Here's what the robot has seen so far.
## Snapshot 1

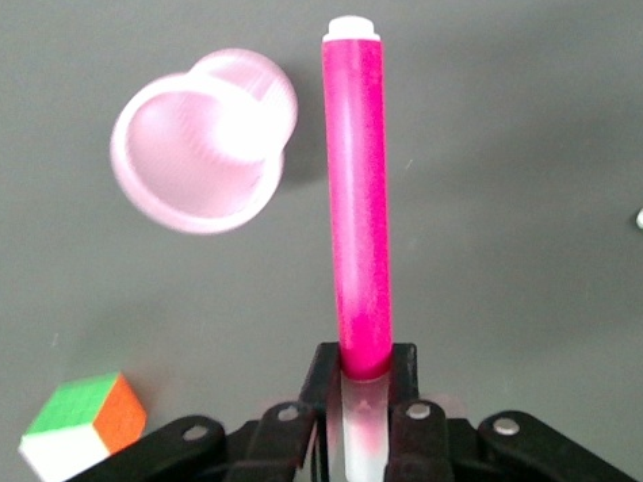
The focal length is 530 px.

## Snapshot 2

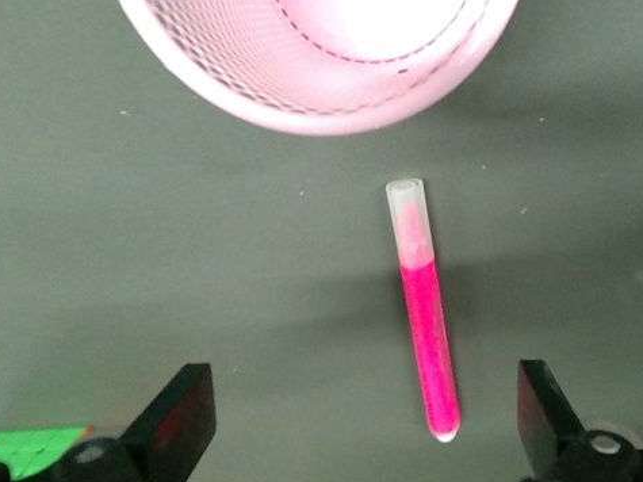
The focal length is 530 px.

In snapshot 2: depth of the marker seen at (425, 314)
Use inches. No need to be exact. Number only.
9

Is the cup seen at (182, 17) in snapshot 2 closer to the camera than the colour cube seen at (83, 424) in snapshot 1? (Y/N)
Y

